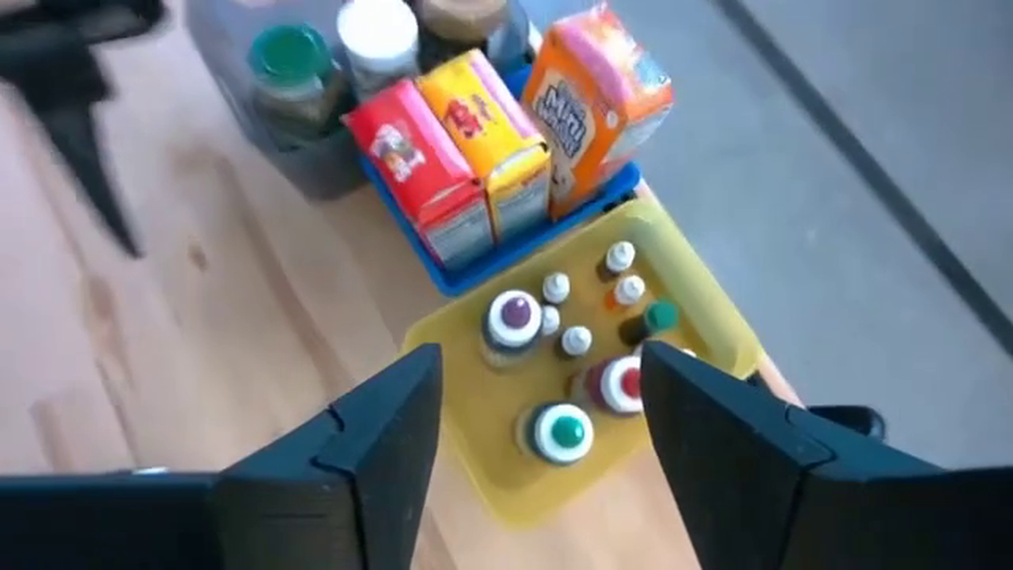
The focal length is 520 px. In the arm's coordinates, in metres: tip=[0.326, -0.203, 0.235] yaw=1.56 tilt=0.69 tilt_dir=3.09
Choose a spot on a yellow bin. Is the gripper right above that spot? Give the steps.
Yellow bin: at (713, 323)
Spot straight below the gripper: (505, 431)
Offset right in the image ≈ 0.131 m
Offset up in the image ≈ 0.066 m
Image right, in the arm's axes = (cos(yaw), sin(yaw)) = (cos(1.56), sin(1.56)) = (0.011, 1.000)
Image up, in the arm's axes = (-sin(yaw), cos(yaw)) = (-1.000, 0.011)
Move = offset right × image right + offset up × image up = 0.131 × (0.011, 1.000) + 0.066 × (-1.000, 0.011) = (-0.065, 0.132) m
Goal = tip + move = (0.326, -0.203) + (-0.065, 0.132) = (0.261, -0.071) m
Distance to move = √((-0.065)² + 0.132²) = 0.147 m
Lined up (within 0.02 m)? 0.147 ≥ 0.02, so no
